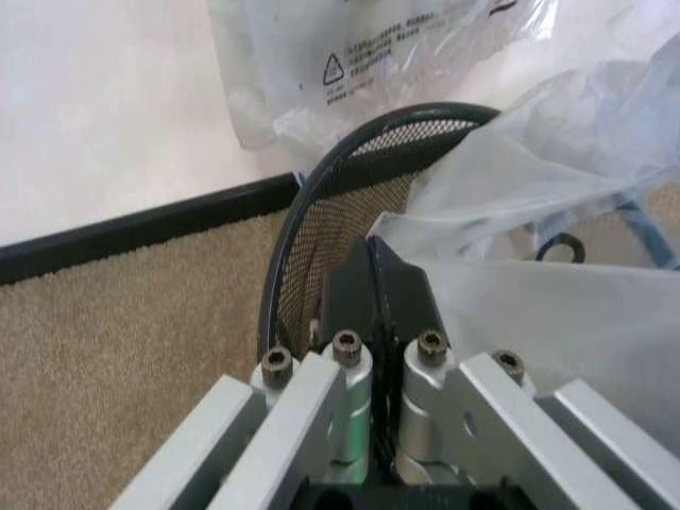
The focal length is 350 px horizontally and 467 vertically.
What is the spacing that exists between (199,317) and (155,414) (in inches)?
3.83

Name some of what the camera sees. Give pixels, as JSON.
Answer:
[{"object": "bag", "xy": [553, 169]}]

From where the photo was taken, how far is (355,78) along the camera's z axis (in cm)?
27.0

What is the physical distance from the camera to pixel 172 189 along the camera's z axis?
428 mm

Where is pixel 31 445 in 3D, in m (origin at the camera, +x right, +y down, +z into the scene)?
(-0.334, 0.152, 0.369)

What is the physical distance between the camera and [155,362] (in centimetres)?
41.6

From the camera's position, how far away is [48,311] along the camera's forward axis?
429 millimetres

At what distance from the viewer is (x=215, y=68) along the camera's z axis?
336 millimetres

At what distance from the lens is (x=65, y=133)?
1.088 ft

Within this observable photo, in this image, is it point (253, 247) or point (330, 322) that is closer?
point (330, 322)

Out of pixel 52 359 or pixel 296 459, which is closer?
pixel 296 459

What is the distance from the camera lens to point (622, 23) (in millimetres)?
467

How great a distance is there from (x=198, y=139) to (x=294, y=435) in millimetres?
377

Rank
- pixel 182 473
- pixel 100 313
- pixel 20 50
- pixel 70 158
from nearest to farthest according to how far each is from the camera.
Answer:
pixel 182 473, pixel 20 50, pixel 70 158, pixel 100 313

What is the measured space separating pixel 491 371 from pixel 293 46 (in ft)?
0.694

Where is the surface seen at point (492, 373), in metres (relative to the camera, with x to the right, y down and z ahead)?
(0.034, 0.019, 0.076)

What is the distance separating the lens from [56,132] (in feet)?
1.076

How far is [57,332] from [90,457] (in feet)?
0.433
